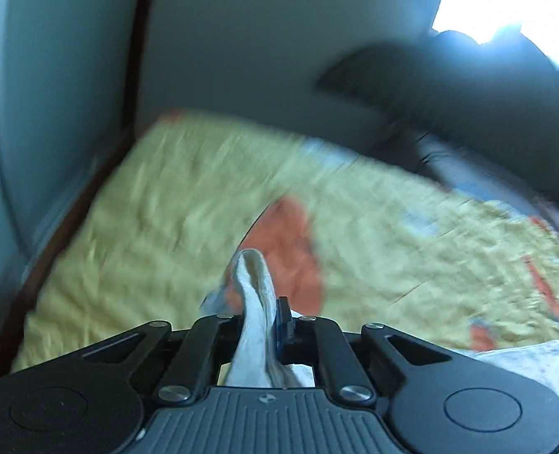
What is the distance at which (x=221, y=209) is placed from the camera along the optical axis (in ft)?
1.063

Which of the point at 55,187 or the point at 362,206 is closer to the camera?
the point at 362,206

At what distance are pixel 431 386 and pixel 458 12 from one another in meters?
1.591

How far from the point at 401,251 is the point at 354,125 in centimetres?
102.4

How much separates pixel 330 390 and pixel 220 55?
1275 millimetres

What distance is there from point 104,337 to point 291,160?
14.88 inches

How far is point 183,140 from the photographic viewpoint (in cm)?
41.7

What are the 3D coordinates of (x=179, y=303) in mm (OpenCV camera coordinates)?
(-75, 58, 220)

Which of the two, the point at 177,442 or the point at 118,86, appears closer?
the point at 177,442

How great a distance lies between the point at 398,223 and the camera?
438 millimetres

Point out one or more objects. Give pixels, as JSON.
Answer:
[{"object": "pants", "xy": [254, 298]}]

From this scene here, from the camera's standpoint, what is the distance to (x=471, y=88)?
3.767ft

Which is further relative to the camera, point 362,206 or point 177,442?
point 362,206

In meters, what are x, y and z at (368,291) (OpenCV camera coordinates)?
(0.091, 0.066, 0.302)

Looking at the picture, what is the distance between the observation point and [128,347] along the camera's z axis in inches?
2.97

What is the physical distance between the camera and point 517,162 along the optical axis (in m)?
1.378

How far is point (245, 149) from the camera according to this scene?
0.450 metres

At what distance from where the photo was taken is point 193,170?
1.202 ft
